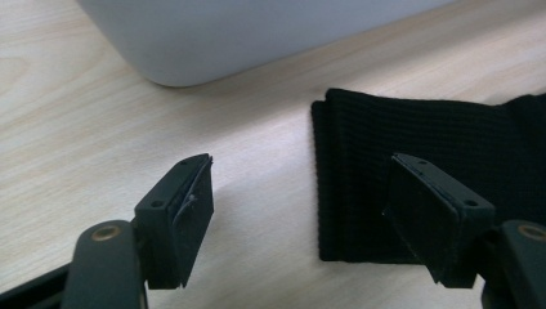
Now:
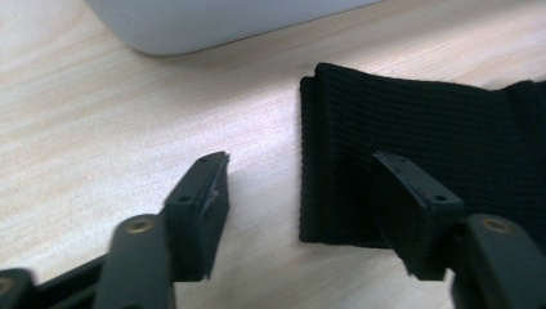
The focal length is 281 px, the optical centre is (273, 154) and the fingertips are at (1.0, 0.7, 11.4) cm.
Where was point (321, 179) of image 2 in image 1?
[337, 198]
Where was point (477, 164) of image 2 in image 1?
[485, 177]
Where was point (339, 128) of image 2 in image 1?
[352, 149]
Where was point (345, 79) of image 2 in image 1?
[355, 102]
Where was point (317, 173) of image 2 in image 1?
[333, 193]
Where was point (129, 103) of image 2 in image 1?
[150, 133]
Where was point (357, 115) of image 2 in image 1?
[367, 135]
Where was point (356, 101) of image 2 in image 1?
[365, 122]
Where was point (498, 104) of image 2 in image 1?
[502, 119]
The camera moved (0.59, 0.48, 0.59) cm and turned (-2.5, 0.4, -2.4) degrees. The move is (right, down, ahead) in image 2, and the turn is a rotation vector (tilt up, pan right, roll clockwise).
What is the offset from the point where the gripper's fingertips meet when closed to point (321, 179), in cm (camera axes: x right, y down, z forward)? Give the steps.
Match in image 1: (337, 198)
Lens distortion: small
With the camera's turn undone = (337, 198) rotated by (2.5, -0.4, 2.4) degrees = (333, 188)
Parallax in x = 333 - 321 = 12 px
Pixels from centre = 333 - 273 = 60 px
Depth = (focal length · move right - pixels from centre · move ahead) / parallax = (281 · 0.59 - 60 · 0.59) / 12 = (165.79 - 35.4) / 12 = 130.39 / 12 = 10.9 cm
Right of the camera = (x - centre x) · depth / focal length = (321 - 273) · 10.9 / 281 = 1.9 cm
Down from the camera = (y - centre y) · depth / focal length = (179 - 154) · 10.9 / 281 = 1.0 cm
Offset = (right, down, depth) - fingertips = (1.9, 1.0, 10.9) - (1.0, 0.7, 11.4) = (0.9, 0.3, -0.5) cm
If I closed now, would that point be between the fingertips? yes
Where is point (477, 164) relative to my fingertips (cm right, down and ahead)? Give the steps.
Match in image 1: (485, 177)
Lens distortion: small
With the camera's turn undone = (485, 177) rotated by (2.5, -0.4, 2.4) degrees = (480, 173)
Parallax in y = 173 - 164 = 9 px, too small to triangulate
Estimated depth ≈ 12.9 cm
Right of the camera = (x - centre x) · depth / focal length = (477 - 273) · 12.9 / 281 = 9.4 cm
Down from the camera = (y - centre y) · depth / focal length = (164 - 154) · 12.9 / 281 = 0.5 cm
Offset = (right, down, depth) - fingertips = (9.4, 0.5, 12.9) - (1.0, 0.7, 11.4) = (8.4, -0.2, 1.5) cm
If I closed now, would that point be between the fingertips? no
